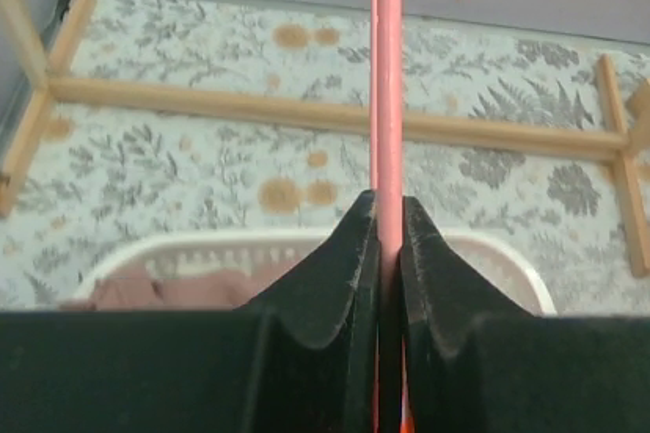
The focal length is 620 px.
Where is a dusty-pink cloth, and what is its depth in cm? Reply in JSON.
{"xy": [127, 289], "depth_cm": 41.9}
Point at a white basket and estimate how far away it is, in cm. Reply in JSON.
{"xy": [197, 253], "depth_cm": 46.7}
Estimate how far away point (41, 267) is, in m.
0.514
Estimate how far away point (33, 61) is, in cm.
55.3
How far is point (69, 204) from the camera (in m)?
0.548
